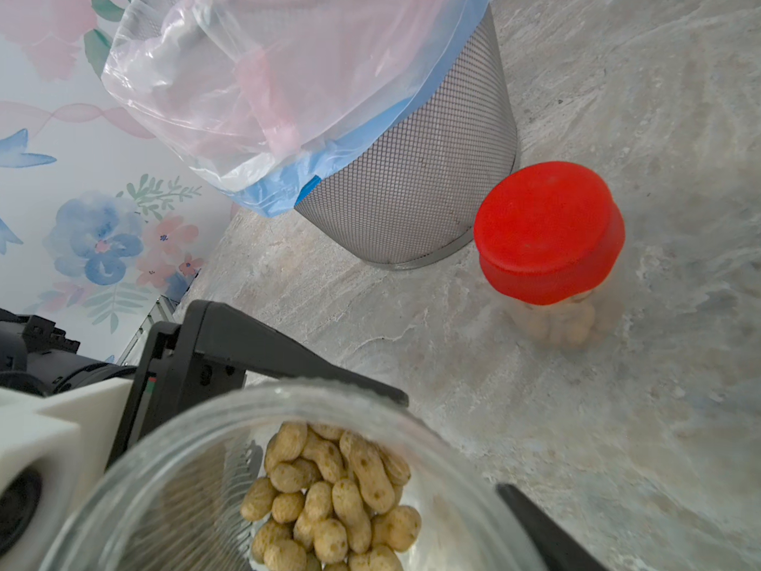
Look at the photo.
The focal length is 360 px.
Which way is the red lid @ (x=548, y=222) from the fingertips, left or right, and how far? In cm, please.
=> right: 11.4 centimeters
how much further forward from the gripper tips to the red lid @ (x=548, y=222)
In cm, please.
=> 12.6 centimeters
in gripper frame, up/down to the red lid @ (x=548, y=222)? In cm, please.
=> up: 3.5 centimeters
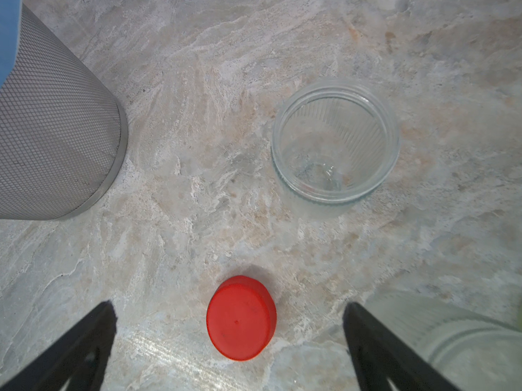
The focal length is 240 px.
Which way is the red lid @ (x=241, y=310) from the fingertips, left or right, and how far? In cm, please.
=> right: 0.8 centimeters
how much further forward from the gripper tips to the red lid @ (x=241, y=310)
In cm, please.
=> 9.5 centimeters
